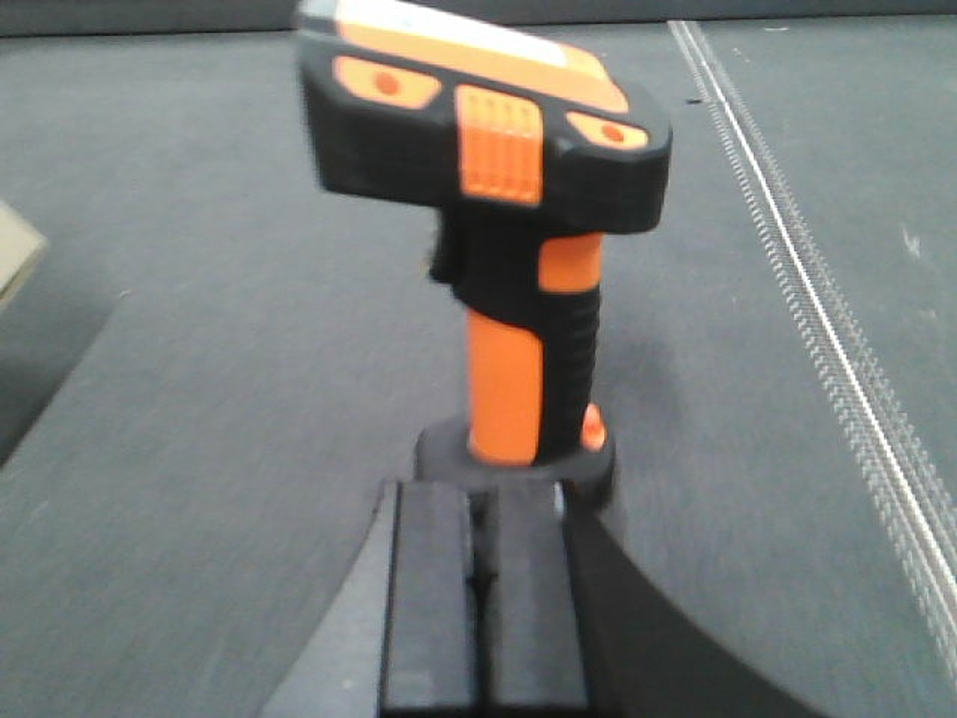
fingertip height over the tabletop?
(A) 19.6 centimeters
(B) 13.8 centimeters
B

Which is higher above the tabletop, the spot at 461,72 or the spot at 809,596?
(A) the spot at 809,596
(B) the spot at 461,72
B

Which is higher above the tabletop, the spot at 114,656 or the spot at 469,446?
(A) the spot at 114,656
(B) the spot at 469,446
B

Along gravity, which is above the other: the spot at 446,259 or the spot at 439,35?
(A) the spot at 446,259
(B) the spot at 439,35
B

